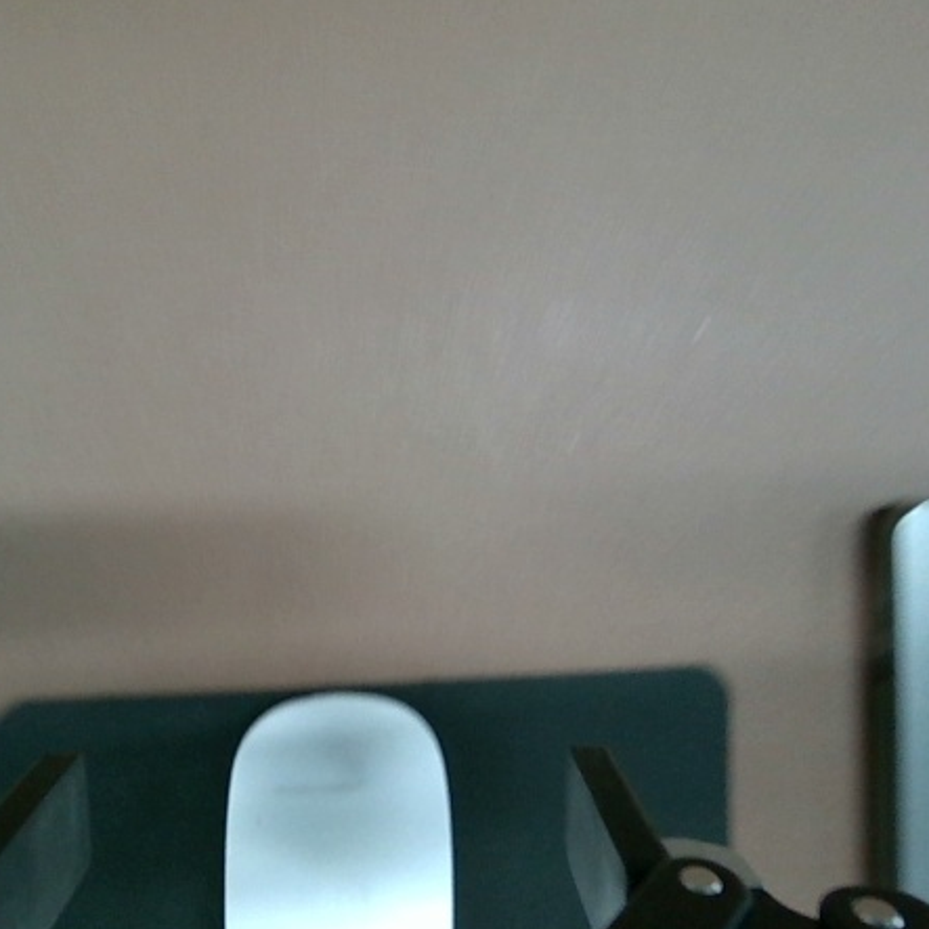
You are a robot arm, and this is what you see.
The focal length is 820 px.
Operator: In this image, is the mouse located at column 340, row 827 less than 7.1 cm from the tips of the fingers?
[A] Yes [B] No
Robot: A
